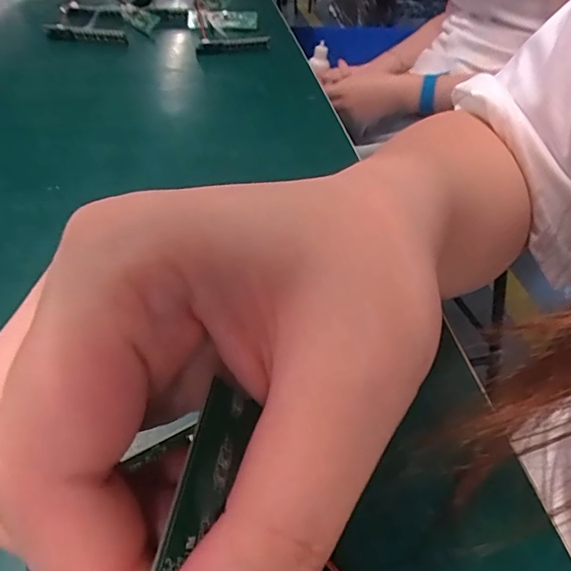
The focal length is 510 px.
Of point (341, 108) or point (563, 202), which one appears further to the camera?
point (341, 108)

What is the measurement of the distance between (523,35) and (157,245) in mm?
767

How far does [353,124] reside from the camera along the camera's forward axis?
2.495ft

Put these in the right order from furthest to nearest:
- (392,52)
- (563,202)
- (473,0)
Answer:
1. (392,52)
2. (473,0)
3. (563,202)

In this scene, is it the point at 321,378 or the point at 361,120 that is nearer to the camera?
the point at 321,378

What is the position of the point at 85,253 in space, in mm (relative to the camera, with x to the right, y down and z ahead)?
(-31, -5, 80)

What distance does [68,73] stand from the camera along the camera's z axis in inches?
17.93

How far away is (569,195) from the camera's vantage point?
0.244 meters

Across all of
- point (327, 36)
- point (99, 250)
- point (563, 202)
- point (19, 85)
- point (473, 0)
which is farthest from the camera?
point (327, 36)

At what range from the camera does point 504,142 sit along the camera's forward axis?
0.847ft

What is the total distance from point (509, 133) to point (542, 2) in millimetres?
505

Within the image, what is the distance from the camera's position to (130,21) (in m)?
0.613

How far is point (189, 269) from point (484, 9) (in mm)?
767

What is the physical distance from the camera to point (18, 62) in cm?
46.0

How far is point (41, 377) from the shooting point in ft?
0.241

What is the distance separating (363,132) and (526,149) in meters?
0.553

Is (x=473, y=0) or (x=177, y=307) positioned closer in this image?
(x=177, y=307)

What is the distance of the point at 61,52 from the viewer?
515 millimetres

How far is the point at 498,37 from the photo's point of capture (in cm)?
69.5

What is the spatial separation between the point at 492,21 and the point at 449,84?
0.335ft

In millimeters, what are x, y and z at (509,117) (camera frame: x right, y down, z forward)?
(111, -83, 251)

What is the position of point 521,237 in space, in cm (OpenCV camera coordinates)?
(12.3, -2.5, 26.4)

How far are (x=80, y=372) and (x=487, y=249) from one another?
23.8 centimetres
